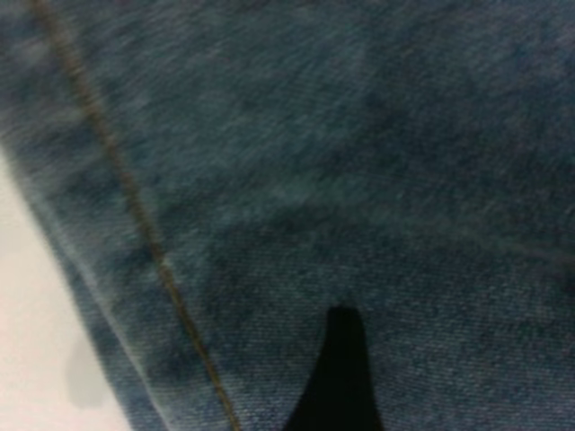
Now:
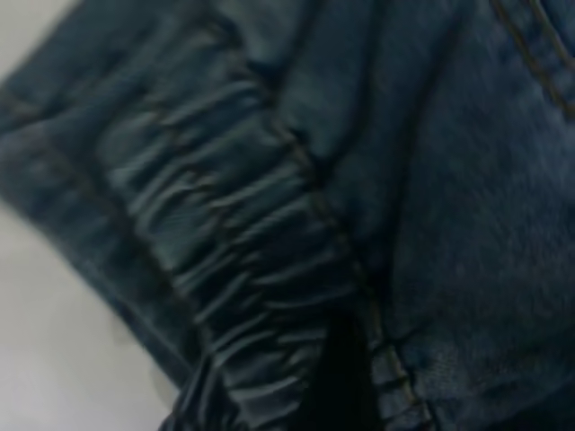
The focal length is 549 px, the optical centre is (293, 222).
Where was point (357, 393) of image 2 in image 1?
on the gripper
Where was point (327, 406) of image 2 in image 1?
on the gripper
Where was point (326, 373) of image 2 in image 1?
on the gripper
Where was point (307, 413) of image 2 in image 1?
on the gripper
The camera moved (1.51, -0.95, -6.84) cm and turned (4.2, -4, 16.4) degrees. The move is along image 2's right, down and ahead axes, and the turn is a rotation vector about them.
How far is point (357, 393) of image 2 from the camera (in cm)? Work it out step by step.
Same point in image 1: it moves with the camera, so can't triangulate
Estimated depth ≈ 9.2 cm
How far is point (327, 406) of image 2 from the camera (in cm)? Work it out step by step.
Same point in image 1: it moves with the camera, so can't triangulate
Estimated depth ≈ 8.8 cm
